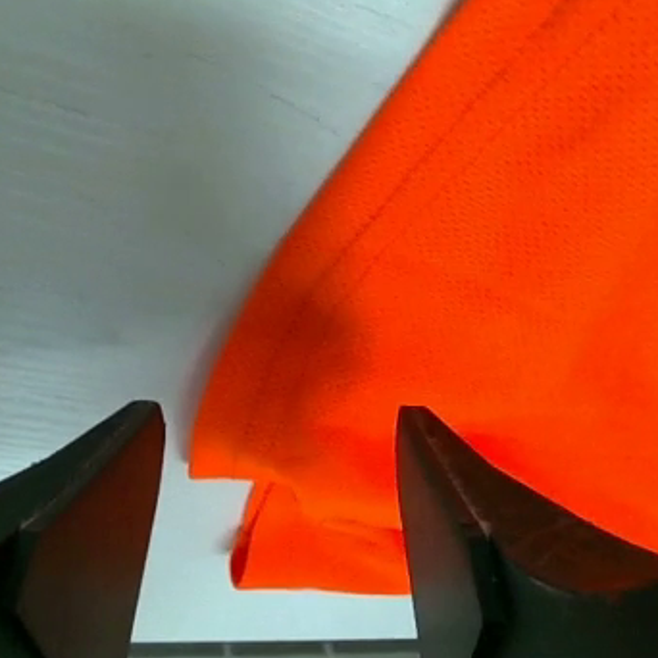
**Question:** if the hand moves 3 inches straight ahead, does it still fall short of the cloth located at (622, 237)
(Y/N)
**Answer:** N

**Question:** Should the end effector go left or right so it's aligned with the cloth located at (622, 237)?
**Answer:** right

